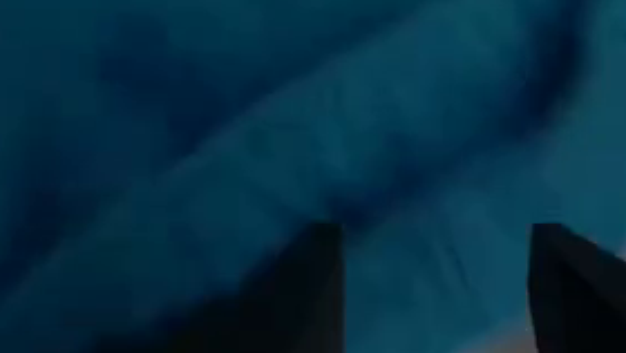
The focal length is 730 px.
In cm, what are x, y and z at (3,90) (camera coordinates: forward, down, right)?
(13.2, -1.5, -5.4)

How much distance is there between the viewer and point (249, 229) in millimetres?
146

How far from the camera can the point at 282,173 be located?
0.484 feet

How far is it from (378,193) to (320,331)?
74 mm

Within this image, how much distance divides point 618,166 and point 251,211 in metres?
0.087

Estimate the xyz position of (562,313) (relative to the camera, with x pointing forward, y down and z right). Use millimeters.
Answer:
(89, 17, 31)

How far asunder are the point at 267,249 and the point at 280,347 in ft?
0.261

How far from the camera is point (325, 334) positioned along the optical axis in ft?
0.272

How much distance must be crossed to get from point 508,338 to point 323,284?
98mm

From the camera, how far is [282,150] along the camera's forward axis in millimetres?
147

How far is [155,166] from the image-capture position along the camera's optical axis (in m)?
0.143

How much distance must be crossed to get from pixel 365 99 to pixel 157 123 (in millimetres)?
42

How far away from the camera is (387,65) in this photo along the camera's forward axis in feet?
0.496

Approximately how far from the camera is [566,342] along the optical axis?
8.8 centimetres

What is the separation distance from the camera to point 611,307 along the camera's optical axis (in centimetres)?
7.5

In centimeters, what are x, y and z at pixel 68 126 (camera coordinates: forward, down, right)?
(13.7, -0.9, -4.4)

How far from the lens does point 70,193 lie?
0.457 feet
